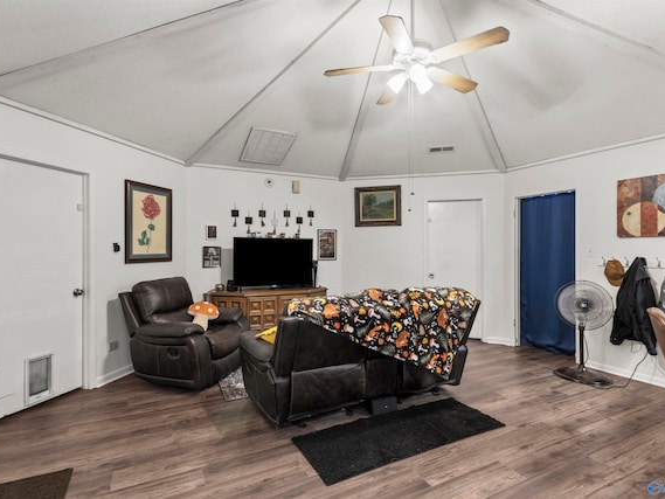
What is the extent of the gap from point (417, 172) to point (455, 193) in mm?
656

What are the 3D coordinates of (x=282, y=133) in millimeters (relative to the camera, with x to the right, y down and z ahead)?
(-658, -1506, 4523)

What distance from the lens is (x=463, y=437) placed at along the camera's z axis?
259 cm

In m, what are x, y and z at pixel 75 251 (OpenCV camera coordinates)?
(-2.55, 0.02, 3.38)

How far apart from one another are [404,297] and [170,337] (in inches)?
86.4

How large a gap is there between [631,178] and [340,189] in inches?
144

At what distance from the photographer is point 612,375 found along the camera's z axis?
397 centimetres

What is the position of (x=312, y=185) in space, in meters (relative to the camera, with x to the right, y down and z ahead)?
(-0.33, -1.04, 5.62)

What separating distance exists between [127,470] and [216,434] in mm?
607

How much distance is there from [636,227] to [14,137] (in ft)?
19.6

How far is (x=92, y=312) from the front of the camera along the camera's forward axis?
345cm

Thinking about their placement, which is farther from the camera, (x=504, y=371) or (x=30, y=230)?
(x=504, y=371)

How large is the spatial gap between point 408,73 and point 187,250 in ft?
11.6

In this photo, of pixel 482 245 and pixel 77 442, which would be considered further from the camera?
pixel 482 245

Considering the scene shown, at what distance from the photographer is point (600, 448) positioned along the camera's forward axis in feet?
8.15

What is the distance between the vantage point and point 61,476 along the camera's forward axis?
206cm

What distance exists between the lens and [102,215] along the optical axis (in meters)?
3.55

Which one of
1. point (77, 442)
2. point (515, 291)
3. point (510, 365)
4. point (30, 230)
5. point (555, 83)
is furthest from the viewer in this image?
point (515, 291)

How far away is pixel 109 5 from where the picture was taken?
7.15 ft

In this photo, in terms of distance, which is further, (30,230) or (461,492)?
(30,230)

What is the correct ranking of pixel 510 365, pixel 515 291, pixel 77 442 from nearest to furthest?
pixel 77 442 → pixel 510 365 → pixel 515 291

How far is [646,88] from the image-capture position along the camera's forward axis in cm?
328

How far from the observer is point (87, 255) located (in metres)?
3.43
